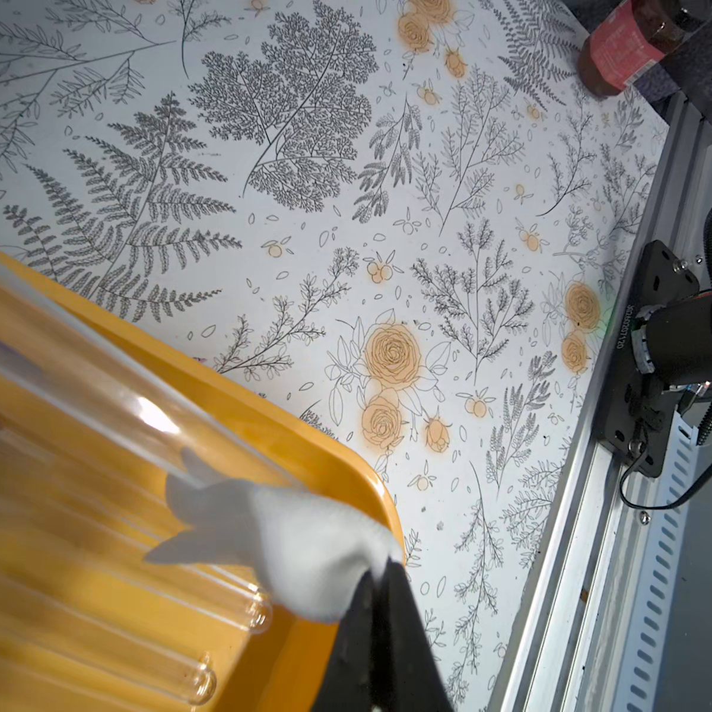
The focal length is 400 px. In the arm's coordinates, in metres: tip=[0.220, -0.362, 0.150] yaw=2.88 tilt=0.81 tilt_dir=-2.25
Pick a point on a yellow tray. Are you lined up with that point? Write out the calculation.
Yellow tray: pixel (270, 673)
Going straight down, the gripper lands at: (279, 517)
Error right in the image ≈ -0.002 m
Error up in the image ≈ -0.066 m
Image right, in the arm's axes = (cos(yaw), sin(yaw)) = (cos(2.88), sin(2.88)) = (-0.966, 0.259)
Image up, in the arm's axes = (-sin(yaw), cos(yaw)) = (-0.259, -0.966)
Move = error right * image right + error up * image up = -0.002 * (-0.966, 0.259) + (-0.066) * (-0.259, -0.966) = (0.019, 0.063) m
Target = tip + move = (0.220, -0.362) + (0.019, 0.063) = (0.239, -0.299) m
Distance to move = sqrt(0.019^2 + 0.063^2) = 0.066 m
Lined up (within 0.02 m)? 0.066 >= 0.02, so no
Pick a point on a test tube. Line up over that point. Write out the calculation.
Test tube: pixel (101, 639)
Going straight down, the gripper lands at: (279, 517)
Error right in the image ≈ -0.074 m
Error up in the image ≈ -0.041 m
Image right, in the arm's axes = (cos(yaw), sin(yaw)) = (cos(2.88), sin(2.88)) = (-0.966, 0.259)
Image up, in the arm's axes = (-sin(yaw), cos(yaw)) = (-0.259, -0.966)
Move = error right * image right + error up * image up = -0.074 * (-0.966, 0.259) + (-0.041) * (-0.259, -0.966) = (0.082, 0.020) m
Target = tip + move = (0.220, -0.362) + (0.082, 0.020) = (0.302, -0.342) m
Distance to move = sqrt(0.082^2 + 0.020^2) = 0.084 m
Lined up to begin with (within 0.02 m)? 0.084 >= 0.02, so no
